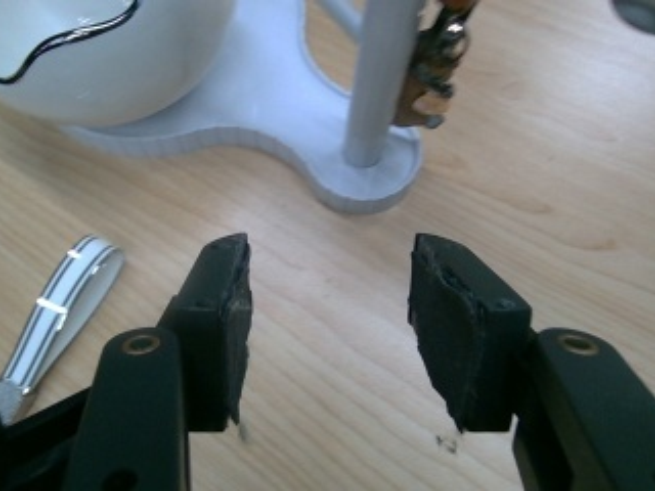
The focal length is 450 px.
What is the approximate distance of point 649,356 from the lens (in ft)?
0.68

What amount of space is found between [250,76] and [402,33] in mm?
113

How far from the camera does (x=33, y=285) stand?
20.5 cm

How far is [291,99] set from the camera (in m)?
0.23

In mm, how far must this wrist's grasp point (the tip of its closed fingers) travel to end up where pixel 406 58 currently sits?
90

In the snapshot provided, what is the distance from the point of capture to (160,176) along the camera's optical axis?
229 mm

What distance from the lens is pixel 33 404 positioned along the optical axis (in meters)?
0.19

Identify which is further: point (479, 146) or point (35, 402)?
point (479, 146)

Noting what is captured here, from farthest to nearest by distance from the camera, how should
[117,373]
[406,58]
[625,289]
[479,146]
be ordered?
[479,146] > [625,289] > [406,58] > [117,373]

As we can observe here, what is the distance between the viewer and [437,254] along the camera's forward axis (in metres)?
0.09

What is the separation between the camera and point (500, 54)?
266mm

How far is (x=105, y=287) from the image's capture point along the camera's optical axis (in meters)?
0.21

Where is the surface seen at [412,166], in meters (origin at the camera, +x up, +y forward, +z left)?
(0.039, 0.221, -0.041)

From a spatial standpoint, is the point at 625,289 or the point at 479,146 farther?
the point at 479,146

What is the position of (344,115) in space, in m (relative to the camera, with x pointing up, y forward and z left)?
(0.067, 0.231, -0.009)

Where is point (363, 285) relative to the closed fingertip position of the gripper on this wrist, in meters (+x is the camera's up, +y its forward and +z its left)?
(-0.012, 0.100, -0.016)

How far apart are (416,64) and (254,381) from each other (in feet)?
0.48

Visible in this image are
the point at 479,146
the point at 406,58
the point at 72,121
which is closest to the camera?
the point at 406,58

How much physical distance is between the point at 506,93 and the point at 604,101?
5.4 centimetres

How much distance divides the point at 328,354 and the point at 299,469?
1.91 inches

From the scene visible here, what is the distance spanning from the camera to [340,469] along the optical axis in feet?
0.61

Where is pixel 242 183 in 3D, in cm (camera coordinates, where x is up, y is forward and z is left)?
(3.3, 22.9, 4.4)

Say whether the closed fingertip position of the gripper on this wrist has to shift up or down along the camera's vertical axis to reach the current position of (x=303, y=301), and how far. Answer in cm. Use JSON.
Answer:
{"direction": "down", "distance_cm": 2.0}

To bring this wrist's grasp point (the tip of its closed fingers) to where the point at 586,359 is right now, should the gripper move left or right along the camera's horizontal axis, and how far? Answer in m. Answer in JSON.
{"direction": "right", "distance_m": 0.037}

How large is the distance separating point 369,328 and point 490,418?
0.13m

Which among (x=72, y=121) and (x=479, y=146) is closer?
(x=72, y=121)

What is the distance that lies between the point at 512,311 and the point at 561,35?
264mm
